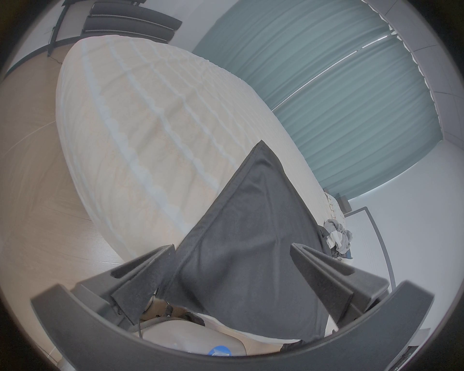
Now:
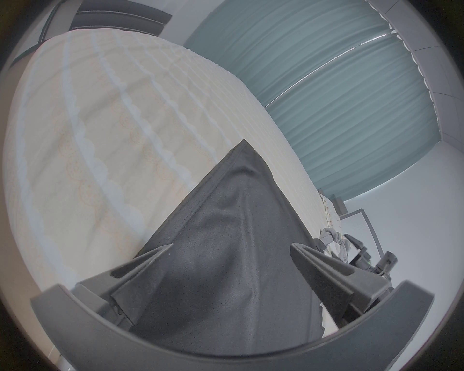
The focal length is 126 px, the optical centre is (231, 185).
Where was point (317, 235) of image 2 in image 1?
[322, 224]
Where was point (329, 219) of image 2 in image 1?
[333, 215]
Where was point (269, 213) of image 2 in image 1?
[281, 194]
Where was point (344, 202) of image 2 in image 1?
[349, 201]
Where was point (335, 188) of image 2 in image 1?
[339, 187]
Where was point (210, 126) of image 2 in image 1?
[238, 130]
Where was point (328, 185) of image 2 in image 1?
[332, 185]
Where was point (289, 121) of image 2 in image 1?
[295, 123]
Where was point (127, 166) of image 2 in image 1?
[202, 151]
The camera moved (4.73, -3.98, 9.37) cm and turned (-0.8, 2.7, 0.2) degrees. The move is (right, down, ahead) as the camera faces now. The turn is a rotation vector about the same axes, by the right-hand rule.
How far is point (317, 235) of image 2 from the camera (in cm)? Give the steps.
Same point in image 1: (322, 224)
Lens distortion: too large to triangulate
Depth ≈ 52.3 cm
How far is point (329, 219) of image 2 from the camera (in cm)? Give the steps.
Same point in image 1: (333, 215)
Lens distortion: too large to triangulate
Depth ≈ 99.2 cm
